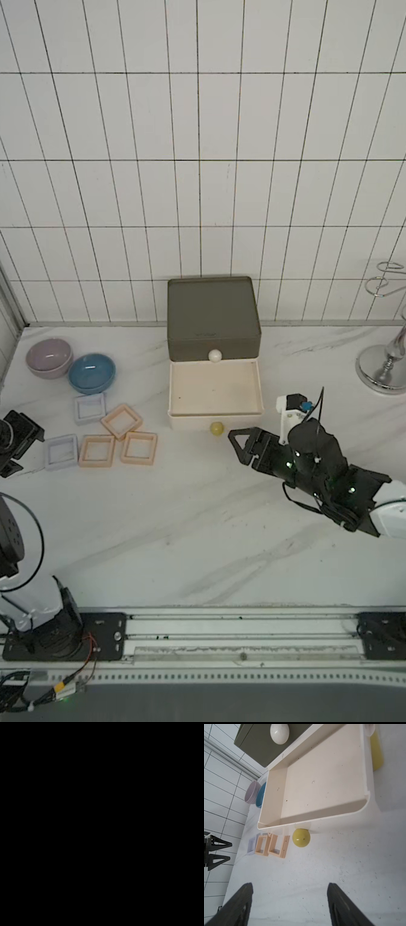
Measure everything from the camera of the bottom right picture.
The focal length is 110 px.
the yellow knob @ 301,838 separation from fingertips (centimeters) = 8
